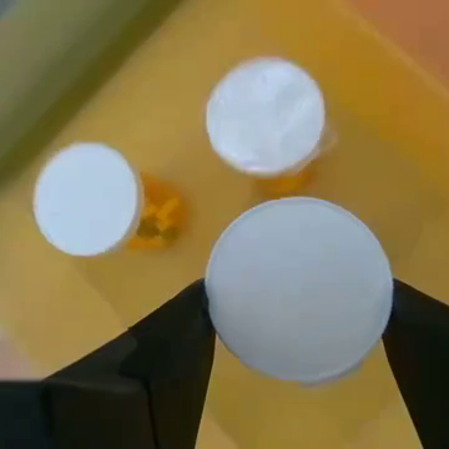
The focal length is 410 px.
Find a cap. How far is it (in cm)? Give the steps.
Pixel: (299, 275)
Edge pixels: (209, 259), (387, 318)
Apparent size = √((387 - 209)² + (318 - 259)²) = 188 px
Physical size ≈ 4.4 cm
Depth = focal length · physical size / apparent size = 410 · 4.4 / 188 = 9.6 cm
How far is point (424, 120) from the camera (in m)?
0.20
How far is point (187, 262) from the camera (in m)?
0.22
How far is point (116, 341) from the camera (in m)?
0.07
